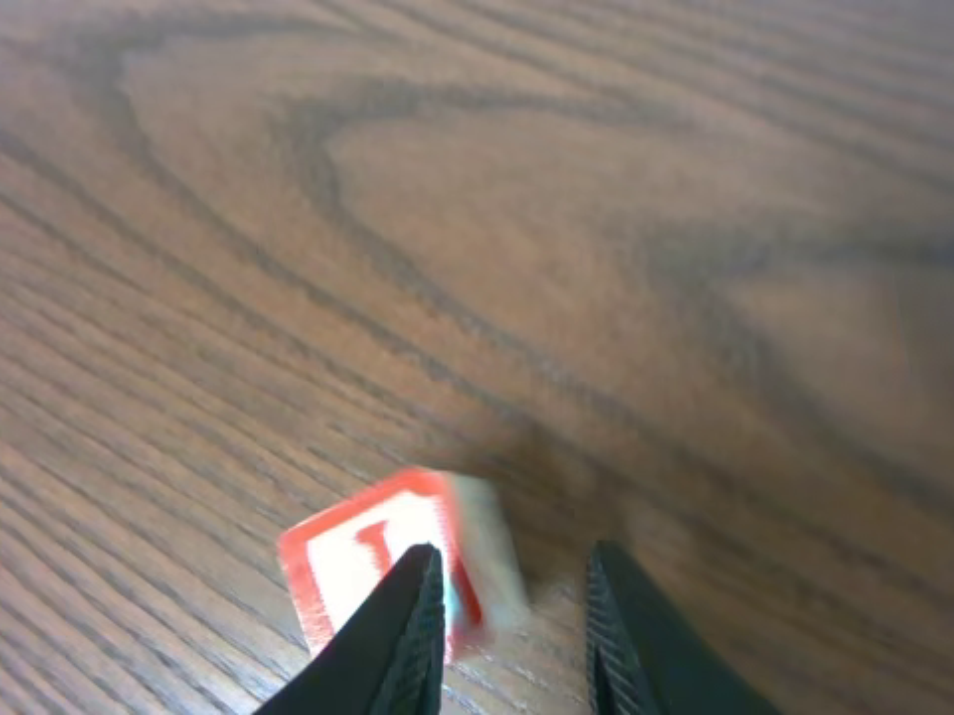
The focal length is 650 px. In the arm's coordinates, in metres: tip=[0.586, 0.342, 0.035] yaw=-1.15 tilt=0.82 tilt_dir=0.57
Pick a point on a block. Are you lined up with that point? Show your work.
Block: pixel (428, 507)
Spot straight below the gripper: (533, 596)
Gap right in the picture ≈ -0.020 m
Gap up in the picture ≈ 0.017 m
Picture right, in the arm's axes = (cos(yaw), sin(yaw)) = (cos(-1.15), sin(-1.15)) = (0.408, -0.913)
Picture up, in the arm's axes = (-sin(yaw), cos(yaw)) = (0.913, 0.408)
Move = gap right · picture right + gap up · picture up = -0.020 · (0.408, -0.913) + 0.017 · (0.913, 0.408) = (0.007, 0.025) m
New position = tip + move = (0.586, 0.342) + (0.007, 0.025) = (0.593, 0.367) m
Length of the move = √(0.007² + 0.025²) = 0.026 m
Lined up (within 0.02 m)? 0.026 ≥ 0.02, so no
